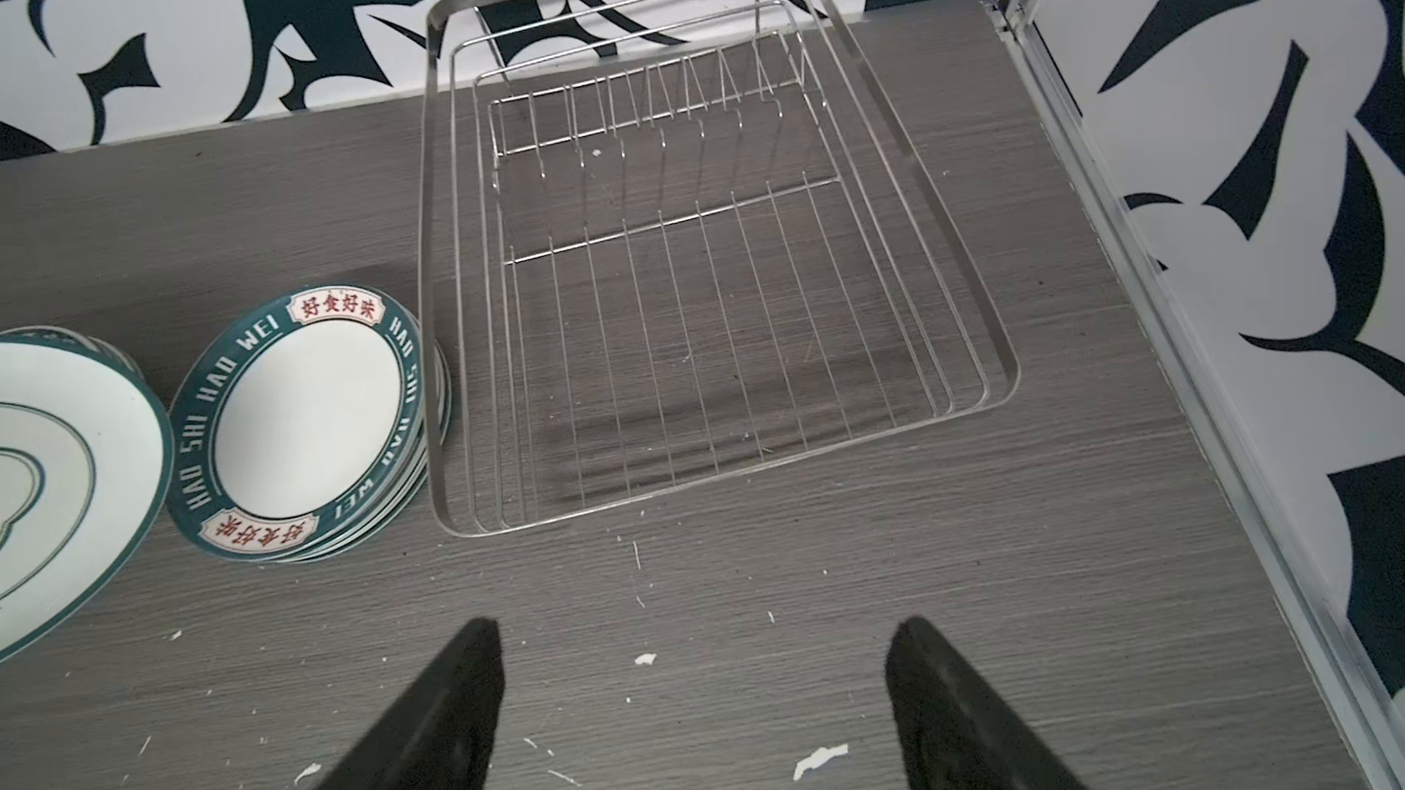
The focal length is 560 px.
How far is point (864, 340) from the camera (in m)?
0.419
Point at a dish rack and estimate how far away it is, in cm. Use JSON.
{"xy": [710, 278], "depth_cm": 45.4}
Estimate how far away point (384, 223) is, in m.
0.508
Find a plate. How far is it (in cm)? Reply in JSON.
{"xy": [51, 434], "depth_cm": 32.5}
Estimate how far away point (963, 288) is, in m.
0.432
